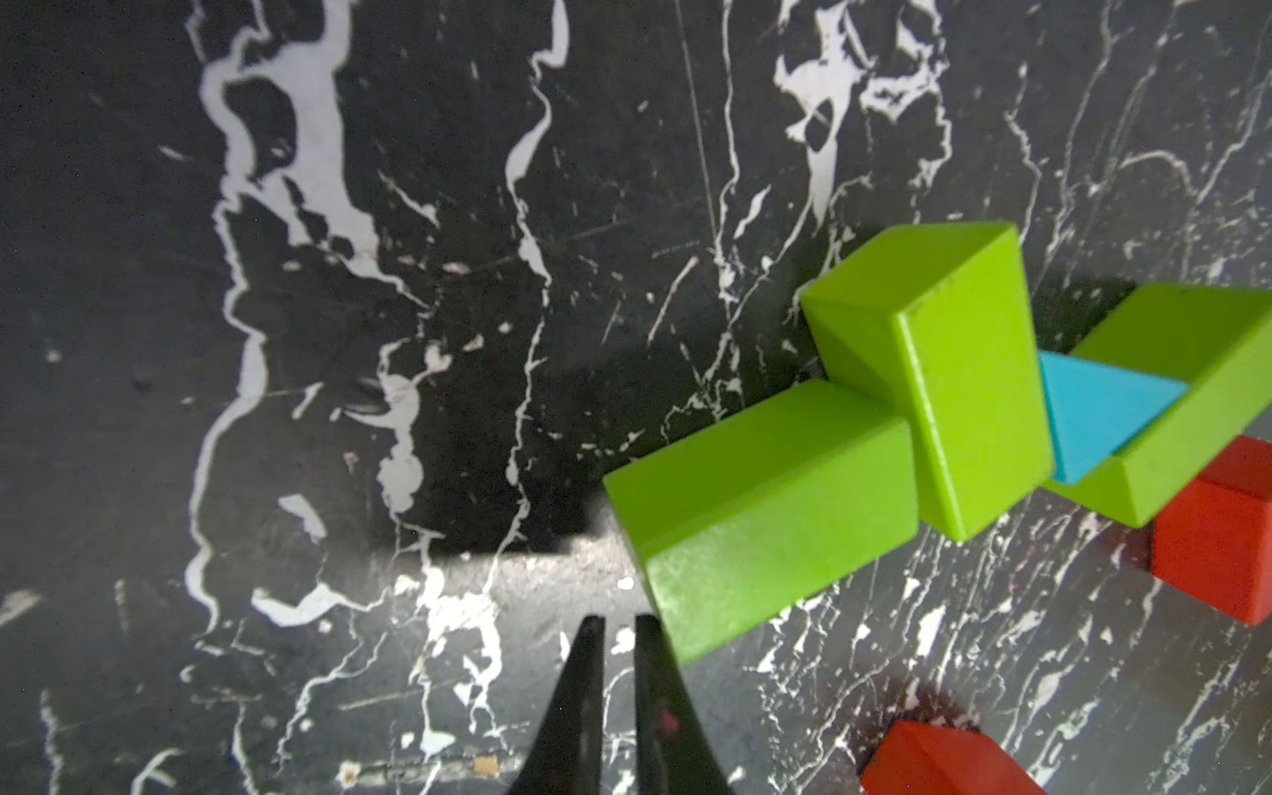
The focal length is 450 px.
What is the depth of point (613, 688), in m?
0.122
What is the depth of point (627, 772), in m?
0.132
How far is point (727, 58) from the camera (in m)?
0.085
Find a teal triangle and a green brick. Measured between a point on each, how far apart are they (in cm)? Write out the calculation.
Teal triangle: pixel (1100, 421), depth ~ 10.0 cm
Green brick: pixel (764, 510), depth ~ 8.3 cm
Difference across the image ~ 8.3 cm
Depth difference = 10.0 - 8.3 = 1.7 cm
Straight-line distance = sqrt(difference across the image**2 + depth difference**2) = sqrt(8.3**2 + 1.7**2) = 8.5 cm
